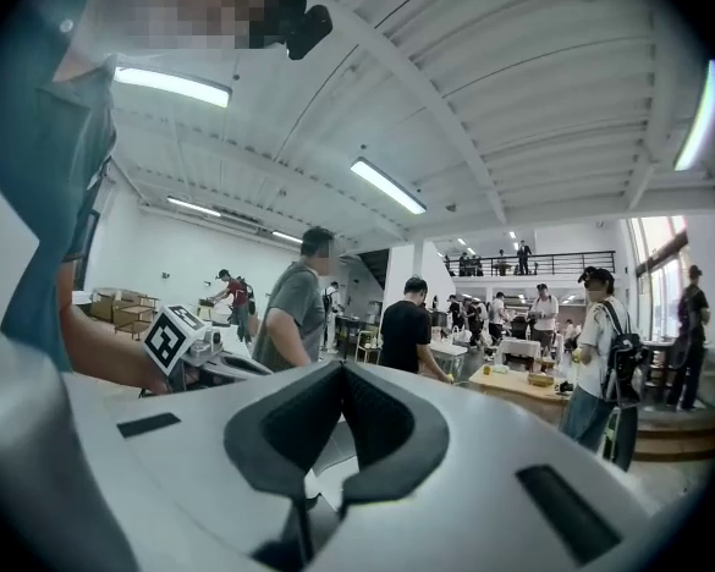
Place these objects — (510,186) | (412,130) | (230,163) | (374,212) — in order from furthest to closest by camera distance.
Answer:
(374,212)
(230,163)
(510,186)
(412,130)

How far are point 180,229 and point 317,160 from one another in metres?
4.163

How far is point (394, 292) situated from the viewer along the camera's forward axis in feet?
13.509

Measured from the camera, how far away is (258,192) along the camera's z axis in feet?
9.110

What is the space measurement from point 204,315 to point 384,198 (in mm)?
3701

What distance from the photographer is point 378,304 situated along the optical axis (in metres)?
5.079

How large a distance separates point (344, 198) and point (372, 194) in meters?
0.446

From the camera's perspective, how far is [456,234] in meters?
2.853

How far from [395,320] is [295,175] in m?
2.232

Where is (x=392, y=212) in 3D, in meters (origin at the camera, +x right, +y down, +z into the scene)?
(0.619, -1.264, 3.024)

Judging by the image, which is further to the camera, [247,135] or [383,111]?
[247,135]

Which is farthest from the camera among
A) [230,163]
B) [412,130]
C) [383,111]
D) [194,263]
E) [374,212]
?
[194,263]

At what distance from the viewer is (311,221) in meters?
3.923

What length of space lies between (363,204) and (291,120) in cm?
176.4

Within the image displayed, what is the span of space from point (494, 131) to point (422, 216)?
6.264ft

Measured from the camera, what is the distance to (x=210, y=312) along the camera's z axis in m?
2.750

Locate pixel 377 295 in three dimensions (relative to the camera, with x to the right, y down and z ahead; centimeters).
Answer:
(55.0, 26.0, 519.8)

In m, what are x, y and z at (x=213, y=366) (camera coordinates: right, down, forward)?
(-0.183, 0.106, 0.191)

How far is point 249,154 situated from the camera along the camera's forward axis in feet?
5.805

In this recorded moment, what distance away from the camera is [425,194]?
2357 millimetres

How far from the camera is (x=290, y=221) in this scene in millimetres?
3818

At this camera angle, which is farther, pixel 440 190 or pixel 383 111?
pixel 440 190

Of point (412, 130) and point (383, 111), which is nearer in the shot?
point (383, 111)
